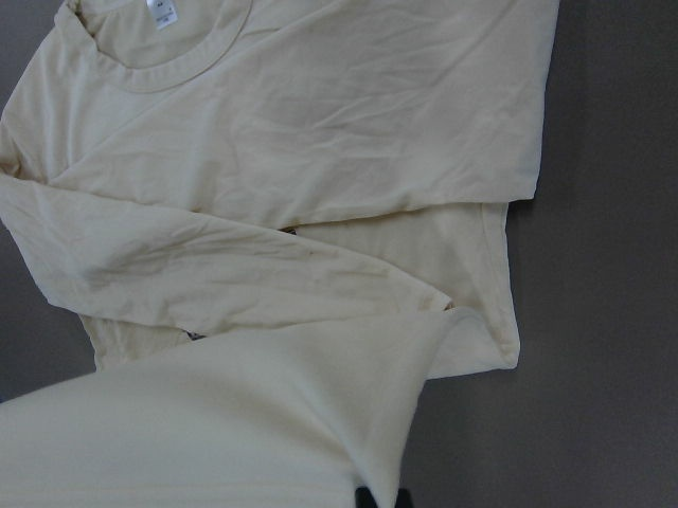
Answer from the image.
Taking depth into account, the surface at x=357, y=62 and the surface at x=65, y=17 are 25.1 centimeters apart.
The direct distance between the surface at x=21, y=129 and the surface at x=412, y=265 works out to 37.6 centimeters.
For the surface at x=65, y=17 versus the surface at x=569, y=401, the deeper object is the surface at x=65, y=17.
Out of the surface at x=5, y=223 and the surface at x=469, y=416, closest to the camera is the surface at x=469, y=416.
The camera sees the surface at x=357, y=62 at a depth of 30.8 centimeters.
